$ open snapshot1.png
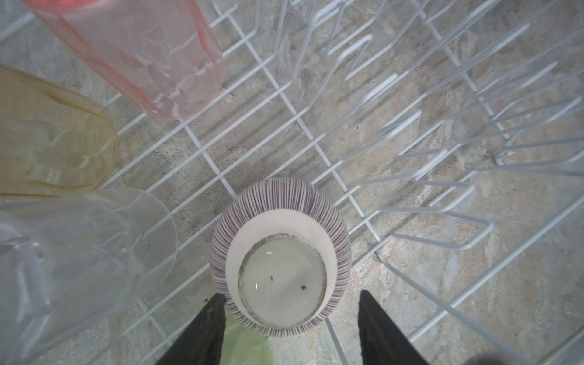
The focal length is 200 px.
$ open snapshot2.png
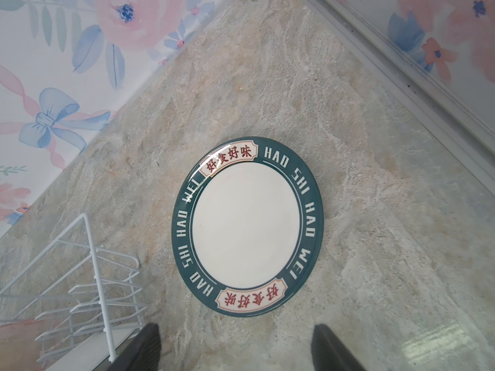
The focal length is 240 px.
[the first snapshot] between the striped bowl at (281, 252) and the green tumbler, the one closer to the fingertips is the striped bowl.
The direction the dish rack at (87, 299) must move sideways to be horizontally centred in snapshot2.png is right.
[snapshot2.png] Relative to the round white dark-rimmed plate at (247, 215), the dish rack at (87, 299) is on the left in the image.
